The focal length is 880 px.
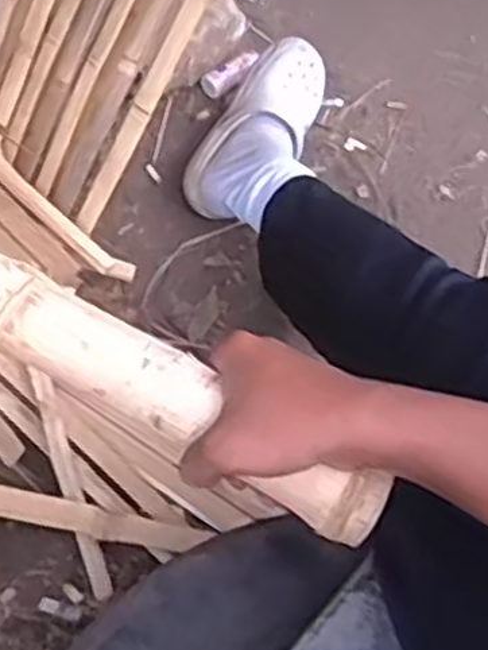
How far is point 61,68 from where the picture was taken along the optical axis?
92.5cm

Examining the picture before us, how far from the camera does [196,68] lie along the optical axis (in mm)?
1157

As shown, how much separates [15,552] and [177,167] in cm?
49.4

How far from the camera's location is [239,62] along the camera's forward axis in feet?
3.879

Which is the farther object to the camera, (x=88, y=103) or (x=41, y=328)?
(x=88, y=103)

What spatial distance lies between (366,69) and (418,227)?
0.260m

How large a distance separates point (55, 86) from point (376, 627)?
623 millimetres

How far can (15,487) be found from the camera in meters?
0.888

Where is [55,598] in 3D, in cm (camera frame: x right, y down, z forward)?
(-17.8, 25.0, 88.9)

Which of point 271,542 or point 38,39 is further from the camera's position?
point 38,39

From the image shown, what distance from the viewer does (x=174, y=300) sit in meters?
1.043

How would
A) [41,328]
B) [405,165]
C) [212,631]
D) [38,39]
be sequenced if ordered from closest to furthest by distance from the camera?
[41,328] < [212,631] < [38,39] < [405,165]

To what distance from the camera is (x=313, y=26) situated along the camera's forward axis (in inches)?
49.64

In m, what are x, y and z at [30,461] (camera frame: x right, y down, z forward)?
(-0.219, 0.134, 0.935)

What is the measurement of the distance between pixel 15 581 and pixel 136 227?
0.421 metres

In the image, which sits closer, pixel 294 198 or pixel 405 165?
pixel 294 198

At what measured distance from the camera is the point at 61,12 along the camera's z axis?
0.905m

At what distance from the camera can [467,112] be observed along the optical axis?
121.2 cm

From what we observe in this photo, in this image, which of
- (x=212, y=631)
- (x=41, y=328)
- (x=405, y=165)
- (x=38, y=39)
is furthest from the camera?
(x=405, y=165)

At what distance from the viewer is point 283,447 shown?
0.489m

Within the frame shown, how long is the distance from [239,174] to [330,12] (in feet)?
1.332

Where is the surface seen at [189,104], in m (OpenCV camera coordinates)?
(-0.075, -0.301, 1.164)

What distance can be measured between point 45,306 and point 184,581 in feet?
0.917
